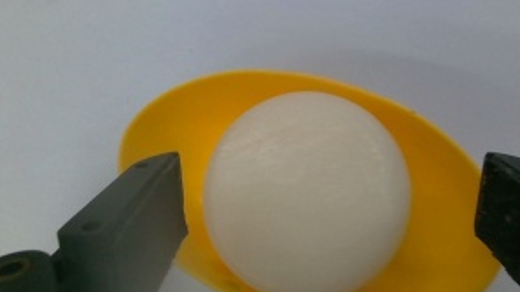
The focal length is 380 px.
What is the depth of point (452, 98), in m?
0.174
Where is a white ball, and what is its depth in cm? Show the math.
Position in the image: (307, 196)
Edge pixels: (203, 197), (408, 197)
Span in pixels = 408 - 203 = 205 px
True span: about 6.3 cm
Depth = focal length * true span / span in pixels = 380 * 6.3 / 205 = 11.7 cm
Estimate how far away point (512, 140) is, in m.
0.166
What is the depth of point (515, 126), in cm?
16.6
